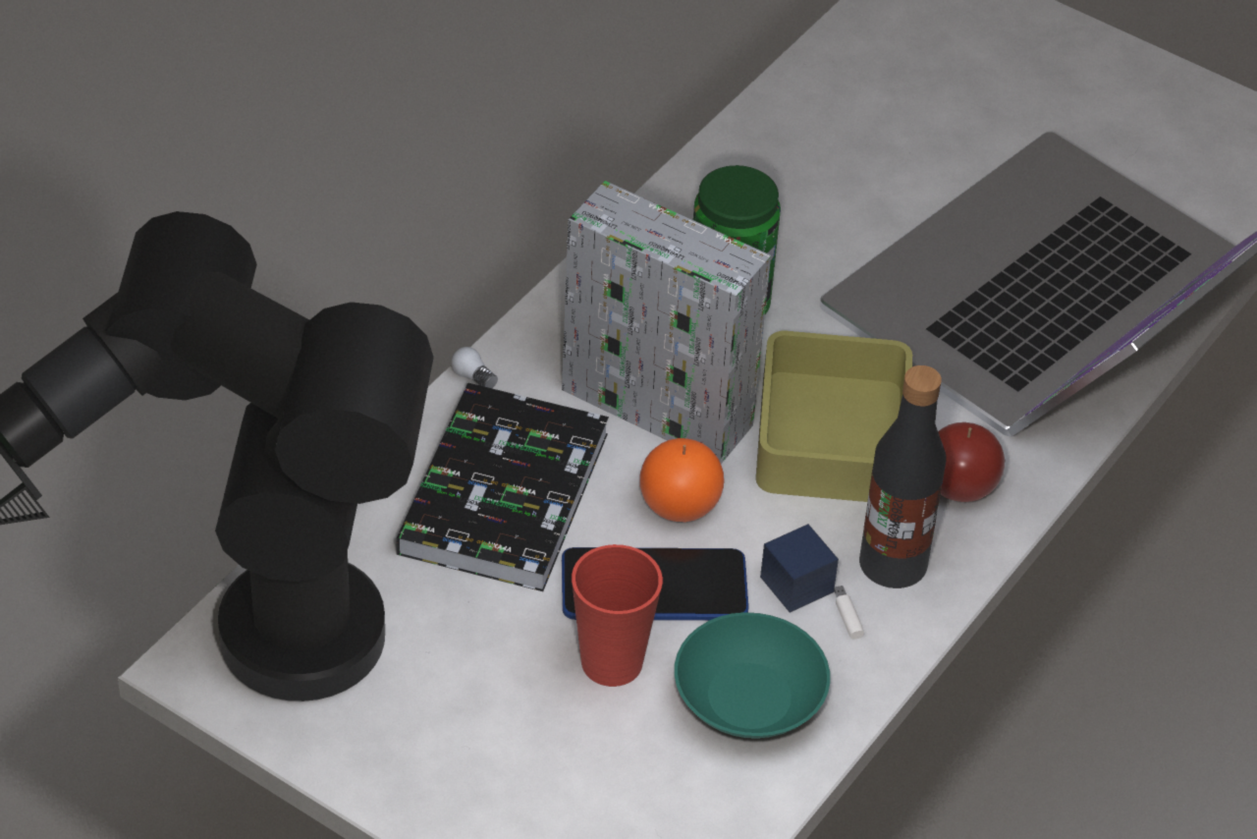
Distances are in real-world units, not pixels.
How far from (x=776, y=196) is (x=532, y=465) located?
33.4 centimetres

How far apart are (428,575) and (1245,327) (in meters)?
1.641

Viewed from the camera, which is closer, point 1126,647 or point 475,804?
point 475,804

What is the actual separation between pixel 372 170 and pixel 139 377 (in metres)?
1.616

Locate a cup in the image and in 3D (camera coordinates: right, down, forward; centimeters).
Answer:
(615, 611), at (-1.1, 15.5, 249.6)

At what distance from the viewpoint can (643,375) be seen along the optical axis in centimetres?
273.4

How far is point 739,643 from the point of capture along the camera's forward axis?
2601mm

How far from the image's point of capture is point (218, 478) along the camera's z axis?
3709mm

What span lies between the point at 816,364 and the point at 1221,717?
0.946 m

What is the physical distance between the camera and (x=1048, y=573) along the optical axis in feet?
12.014

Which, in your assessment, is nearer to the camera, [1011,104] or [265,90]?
[1011,104]

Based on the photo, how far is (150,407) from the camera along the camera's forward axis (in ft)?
12.415

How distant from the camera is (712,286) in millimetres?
2609

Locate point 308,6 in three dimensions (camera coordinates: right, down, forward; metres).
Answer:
(-0.448, -0.578, 4.319)

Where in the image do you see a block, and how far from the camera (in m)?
(798, 568), 2.618 m

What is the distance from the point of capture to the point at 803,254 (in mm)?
2948

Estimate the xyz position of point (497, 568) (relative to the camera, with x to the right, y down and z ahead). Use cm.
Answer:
(-11.2, 12.8, 264.7)

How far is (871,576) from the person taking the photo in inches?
105.09

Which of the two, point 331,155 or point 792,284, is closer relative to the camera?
point 792,284
